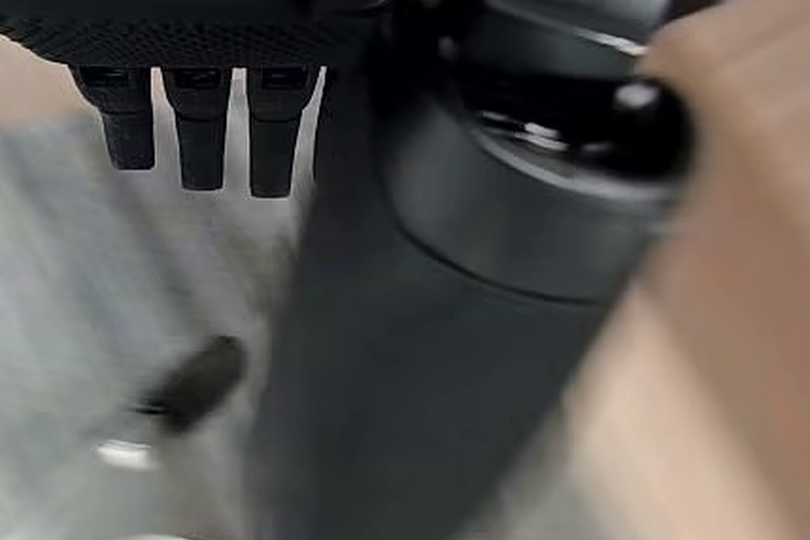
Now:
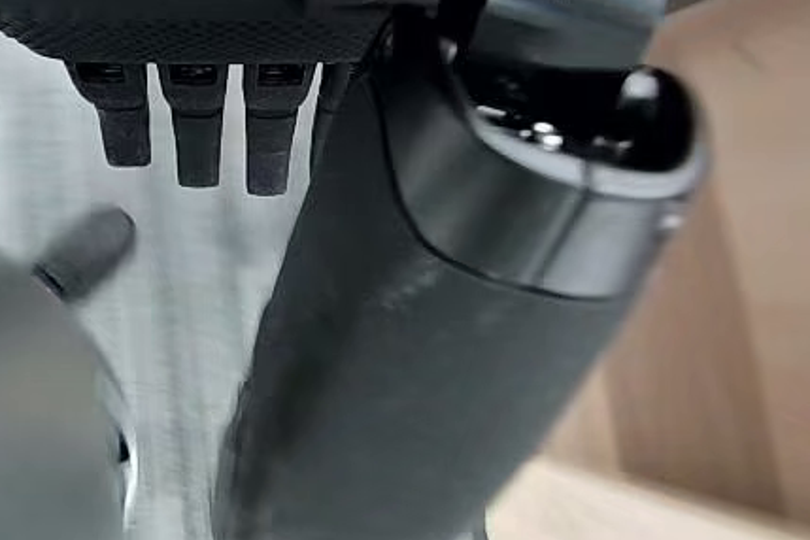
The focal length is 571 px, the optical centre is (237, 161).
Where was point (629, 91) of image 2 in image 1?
on the gripper
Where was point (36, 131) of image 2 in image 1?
[9, 301]
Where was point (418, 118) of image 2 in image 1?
on the gripper
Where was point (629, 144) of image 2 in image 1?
on the gripper
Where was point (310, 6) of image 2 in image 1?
on the gripper
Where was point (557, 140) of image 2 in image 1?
on the gripper
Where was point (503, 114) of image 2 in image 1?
on the gripper
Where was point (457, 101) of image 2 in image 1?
on the gripper
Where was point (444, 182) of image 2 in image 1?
on the gripper
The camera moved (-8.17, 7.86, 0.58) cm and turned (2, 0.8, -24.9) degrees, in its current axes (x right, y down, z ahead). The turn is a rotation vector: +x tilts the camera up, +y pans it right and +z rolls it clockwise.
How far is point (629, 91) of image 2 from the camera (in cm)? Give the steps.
Match in image 1: it moves with the camera, so can't triangulate
Depth ≈ 6.0 cm
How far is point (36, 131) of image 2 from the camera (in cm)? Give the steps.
Match in image 1: (9, 301)
Lens distortion: small
Corrected for the turn = (9, 301) rotated by (-2, -0.8, 24.9) degrees = (-44, 210)
Disparity in x = -44 − 36 = -80 px
Pixels from centre = -44 − 237 = -281 px
Depth = (focal length × move right − pixels from centre × move ahead) ÷ disparity = (571 × (-8.17) − (-281) × 0.58) ÷ (-80) = (-4665.07 − (-162.98)) ÷ (-80) = -4502.09 ÷ (-80) = 56.3 cm
